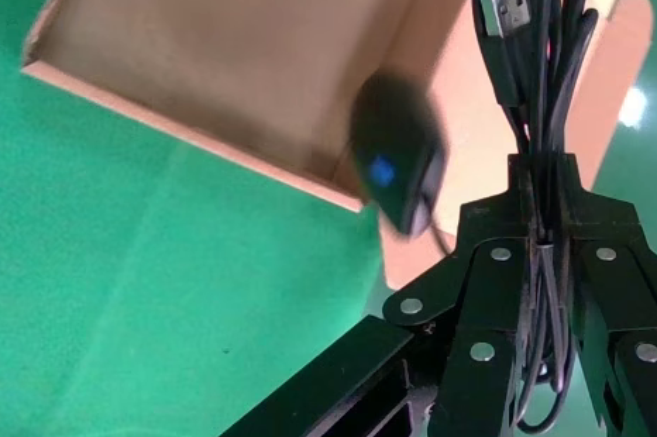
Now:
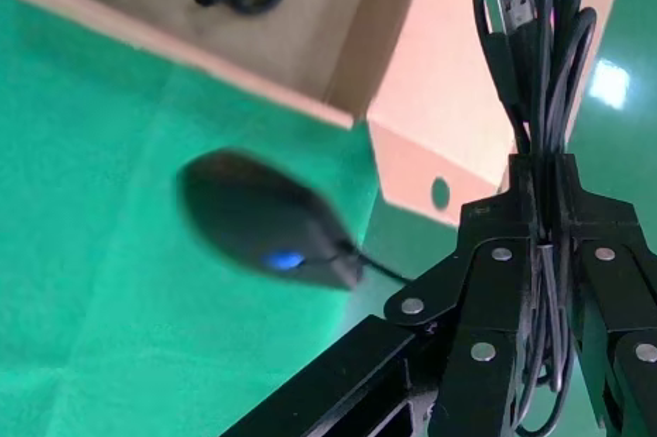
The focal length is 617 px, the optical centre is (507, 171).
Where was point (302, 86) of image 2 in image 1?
[310, 162]
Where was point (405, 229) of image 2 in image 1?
hidden
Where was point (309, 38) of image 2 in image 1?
[326, 106]
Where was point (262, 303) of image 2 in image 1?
[256, 377]
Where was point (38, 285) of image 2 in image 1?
[22, 359]
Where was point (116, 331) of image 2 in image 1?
[100, 407]
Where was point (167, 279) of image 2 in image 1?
[158, 353]
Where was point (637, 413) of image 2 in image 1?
on the gripper
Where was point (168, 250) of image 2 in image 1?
[162, 323]
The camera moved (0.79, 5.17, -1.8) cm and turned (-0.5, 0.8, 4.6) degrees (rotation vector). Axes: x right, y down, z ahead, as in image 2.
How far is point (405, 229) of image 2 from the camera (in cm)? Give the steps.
In image 1: hidden, so can't triangulate
Depth ≈ 46.7 cm
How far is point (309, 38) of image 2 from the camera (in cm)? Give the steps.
In image 1: (326, 106)
Lens distortion: small
Without the rotation = (326, 106) rotated by (0.5, -0.8, -4.6) degrees = (312, 115)
Disparity in y = 115 - 38 = 77 px
Pixels from centre = 115 - 171 = -56 px
Depth = (focal length · move down - pixels from centre · move ahead) / disparity = (617 · 5.17 - (-56) · (-1.8)) / 77 = (3189.89 - 100.8) / 77 = 3089.09 / 77 = 40.1 cm
